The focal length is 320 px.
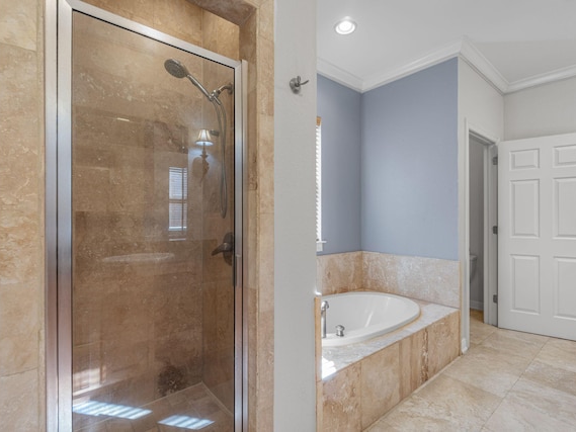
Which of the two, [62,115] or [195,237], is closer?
[62,115]

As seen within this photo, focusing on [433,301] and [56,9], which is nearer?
[56,9]

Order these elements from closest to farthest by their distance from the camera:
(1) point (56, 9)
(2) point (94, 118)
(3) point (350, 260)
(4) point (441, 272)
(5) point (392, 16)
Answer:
(1) point (56, 9), (2) point (94, 118), (5) point (392, 16), (4) point (441, 272), (3) point (350, 260)

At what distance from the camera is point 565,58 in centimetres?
280

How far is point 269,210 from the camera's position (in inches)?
52.3

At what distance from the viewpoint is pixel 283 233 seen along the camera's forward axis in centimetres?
138

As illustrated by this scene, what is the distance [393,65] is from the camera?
2.97m

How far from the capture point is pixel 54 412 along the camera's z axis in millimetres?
932

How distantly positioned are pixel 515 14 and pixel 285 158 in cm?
218

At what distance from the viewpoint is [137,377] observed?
1568mm

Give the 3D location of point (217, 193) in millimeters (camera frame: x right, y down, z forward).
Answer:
(-321, -102, 1455)

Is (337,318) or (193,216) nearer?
(193,216)

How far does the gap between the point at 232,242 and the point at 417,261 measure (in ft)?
6.90

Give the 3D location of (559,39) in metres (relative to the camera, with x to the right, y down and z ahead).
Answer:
(2.22, -1.44, 2.51)

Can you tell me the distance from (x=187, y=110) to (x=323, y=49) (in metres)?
1.73

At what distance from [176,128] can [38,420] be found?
119 cm

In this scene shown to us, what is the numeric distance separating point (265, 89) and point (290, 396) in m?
1.33

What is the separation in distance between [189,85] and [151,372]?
54.6 inches

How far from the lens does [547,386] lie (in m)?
2.12

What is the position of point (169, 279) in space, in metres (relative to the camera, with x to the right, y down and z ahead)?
(-0.60, 0.32, 1.63)

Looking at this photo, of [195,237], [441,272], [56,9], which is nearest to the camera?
[56,9]

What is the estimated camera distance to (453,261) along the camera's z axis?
2.67m

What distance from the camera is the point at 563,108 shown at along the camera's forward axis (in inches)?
121
